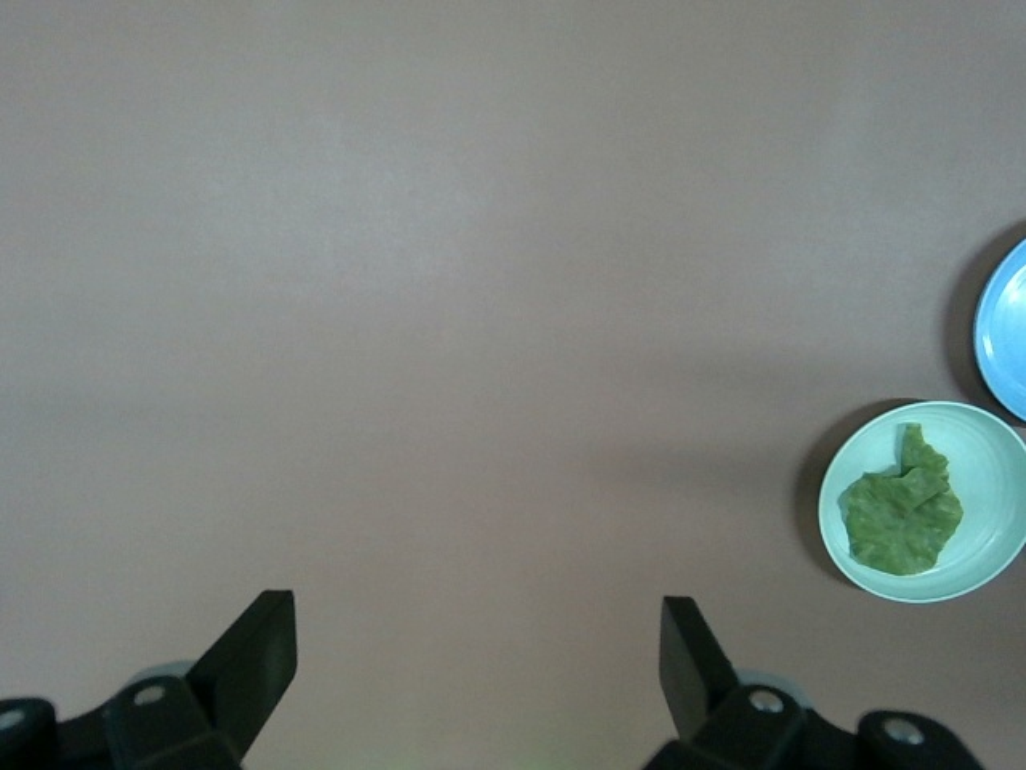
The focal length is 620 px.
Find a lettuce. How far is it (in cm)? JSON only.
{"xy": [901, 517], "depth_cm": 59.2}
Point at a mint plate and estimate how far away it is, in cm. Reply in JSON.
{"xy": [988, 466], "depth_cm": 58.2}
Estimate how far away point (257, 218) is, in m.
0.591
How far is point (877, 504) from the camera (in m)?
0.592
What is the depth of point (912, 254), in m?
0.562
